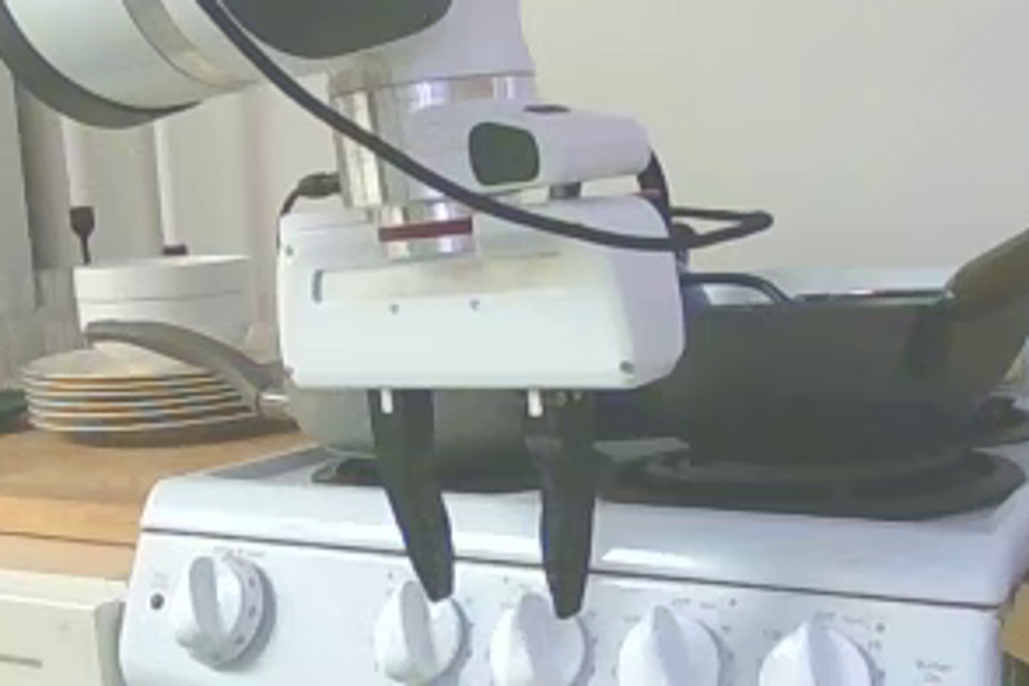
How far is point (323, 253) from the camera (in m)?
0.611
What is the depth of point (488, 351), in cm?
56.5
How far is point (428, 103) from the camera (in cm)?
53.8
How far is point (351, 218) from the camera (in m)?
0.601
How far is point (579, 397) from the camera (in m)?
0.559
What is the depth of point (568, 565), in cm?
57.8
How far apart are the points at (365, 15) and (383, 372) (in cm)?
17.4
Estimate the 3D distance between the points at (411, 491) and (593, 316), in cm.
13.8
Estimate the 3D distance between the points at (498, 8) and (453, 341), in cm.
13.5
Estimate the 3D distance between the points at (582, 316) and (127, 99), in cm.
19.3
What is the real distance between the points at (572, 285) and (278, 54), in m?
0.138
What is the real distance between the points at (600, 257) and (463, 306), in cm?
7.7
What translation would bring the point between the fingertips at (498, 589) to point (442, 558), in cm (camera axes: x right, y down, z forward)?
-2.7, -1.1, 2.1
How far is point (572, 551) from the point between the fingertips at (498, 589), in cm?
5.0
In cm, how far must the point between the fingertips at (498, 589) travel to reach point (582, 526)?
5.6
